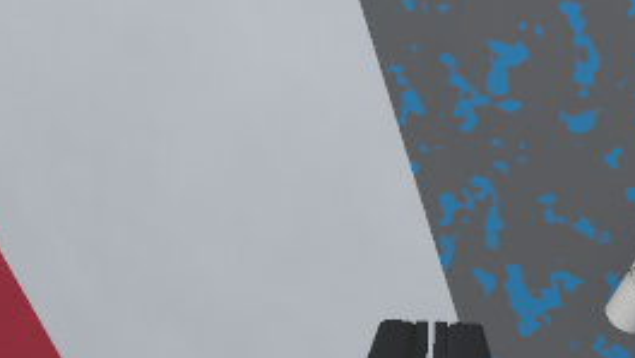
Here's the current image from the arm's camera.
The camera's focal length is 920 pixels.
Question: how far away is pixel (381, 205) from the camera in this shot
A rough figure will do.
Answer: 11 inches

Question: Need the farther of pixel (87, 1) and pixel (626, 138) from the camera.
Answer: pixel (87, 1)

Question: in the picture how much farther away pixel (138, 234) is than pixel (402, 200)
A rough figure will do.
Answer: 3 inches

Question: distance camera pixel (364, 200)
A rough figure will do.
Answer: 11 inches

